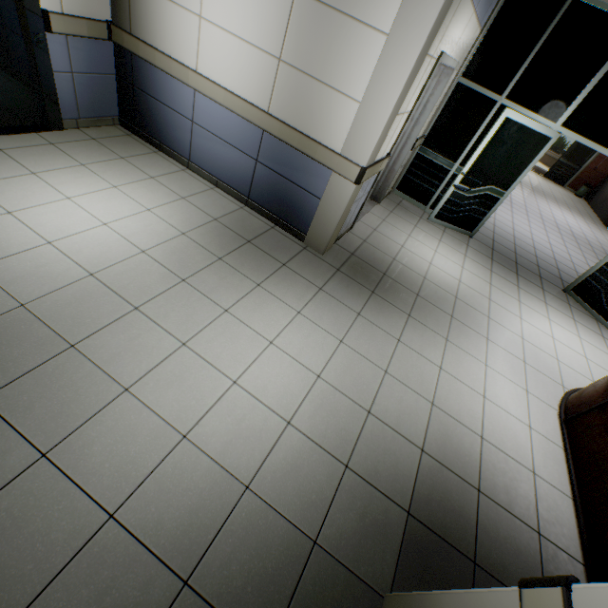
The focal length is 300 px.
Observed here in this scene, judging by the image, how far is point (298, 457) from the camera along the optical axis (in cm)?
207

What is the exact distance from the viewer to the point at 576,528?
7.93ft

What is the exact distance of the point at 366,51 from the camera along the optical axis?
260 centimetres

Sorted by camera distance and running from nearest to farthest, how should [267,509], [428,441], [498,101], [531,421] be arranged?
1. [267,509]
2. [428,441]
3. [531,421]
4. [498,101]

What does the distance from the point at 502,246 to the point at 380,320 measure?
15.0ft

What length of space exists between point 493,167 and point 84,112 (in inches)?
241

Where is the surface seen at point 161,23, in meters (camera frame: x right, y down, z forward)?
(-1.55, -3.07, 3.32)

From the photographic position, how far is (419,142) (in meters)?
5.24

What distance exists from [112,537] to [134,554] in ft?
0.46

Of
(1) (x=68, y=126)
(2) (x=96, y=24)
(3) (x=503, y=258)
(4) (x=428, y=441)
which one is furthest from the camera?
(3) (x=503, y=258)

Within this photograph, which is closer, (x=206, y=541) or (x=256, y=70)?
(x=206, y=541)

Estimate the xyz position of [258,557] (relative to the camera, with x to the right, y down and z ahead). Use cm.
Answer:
(-25, 138, 165)

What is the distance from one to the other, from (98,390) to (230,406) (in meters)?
0.84

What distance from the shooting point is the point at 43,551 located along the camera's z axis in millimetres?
1408

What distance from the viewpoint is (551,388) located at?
3561 mm

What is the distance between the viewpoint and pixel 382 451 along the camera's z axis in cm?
231

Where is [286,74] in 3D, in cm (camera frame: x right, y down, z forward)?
(-17, -226, 299)

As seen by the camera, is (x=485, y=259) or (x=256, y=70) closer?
(x=256, y=70)

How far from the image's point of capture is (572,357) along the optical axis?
13.8 ft

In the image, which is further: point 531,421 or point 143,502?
point 531,421

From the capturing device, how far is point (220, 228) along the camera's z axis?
11.5 ft

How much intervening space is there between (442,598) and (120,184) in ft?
14.2

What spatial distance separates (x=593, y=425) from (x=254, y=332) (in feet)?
10.8
